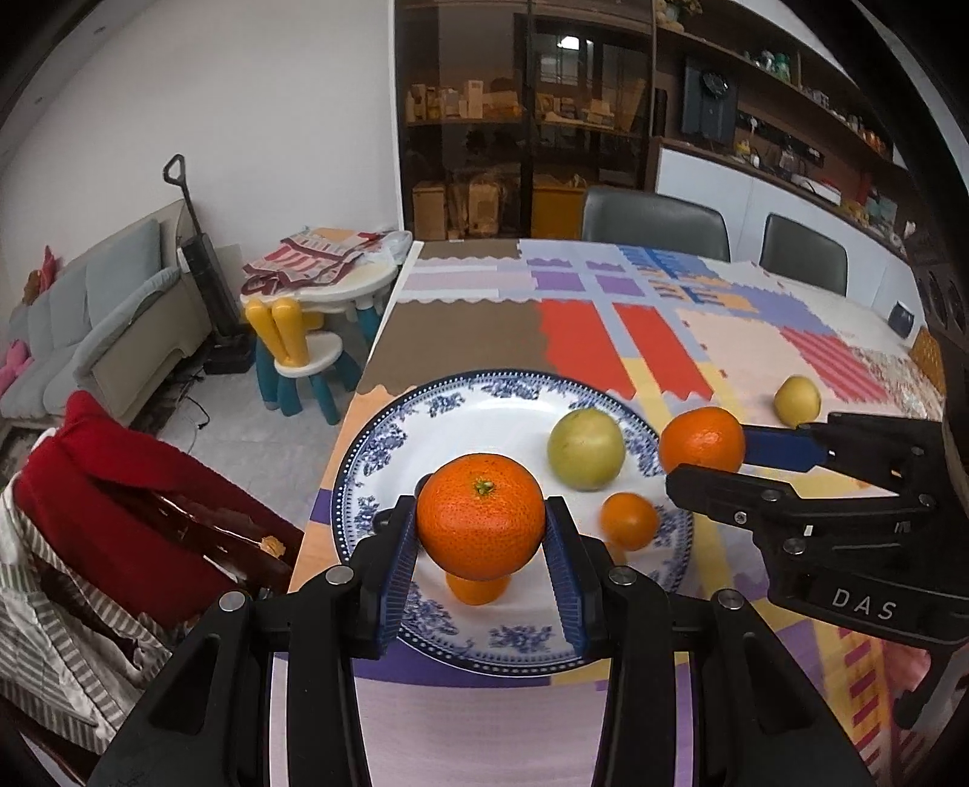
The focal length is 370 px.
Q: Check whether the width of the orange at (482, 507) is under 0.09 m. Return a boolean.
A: true
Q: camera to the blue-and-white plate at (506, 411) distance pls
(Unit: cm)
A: The blue-and-white plate at (506, 411) sits about 27.4 cm away.
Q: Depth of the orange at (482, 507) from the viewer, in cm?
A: I'd say 9.7 cm.
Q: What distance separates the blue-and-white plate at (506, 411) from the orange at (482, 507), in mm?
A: About 179 mm, straight-line.
